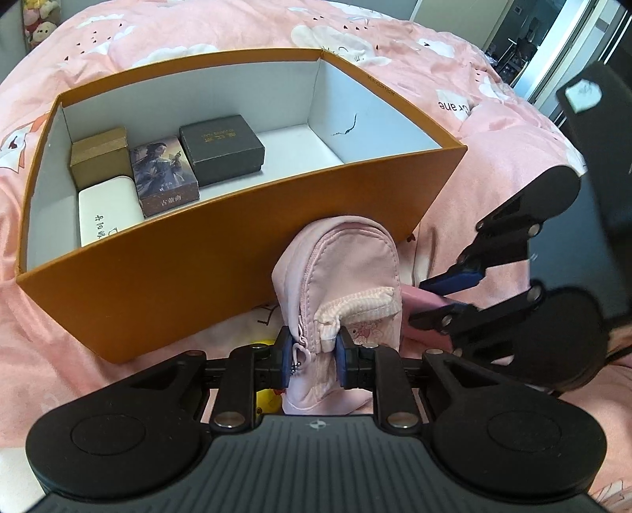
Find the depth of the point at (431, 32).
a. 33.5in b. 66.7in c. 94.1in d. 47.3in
a. 33.5in
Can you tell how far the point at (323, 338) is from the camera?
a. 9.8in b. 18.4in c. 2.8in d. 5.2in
d. 5.2in
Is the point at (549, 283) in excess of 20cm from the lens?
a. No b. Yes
a. No
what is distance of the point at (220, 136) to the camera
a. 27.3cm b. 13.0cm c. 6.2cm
a. 27.3cm
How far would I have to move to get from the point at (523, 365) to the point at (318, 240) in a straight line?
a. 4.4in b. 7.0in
a. 4.4in
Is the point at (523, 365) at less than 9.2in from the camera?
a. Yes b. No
a. Yes
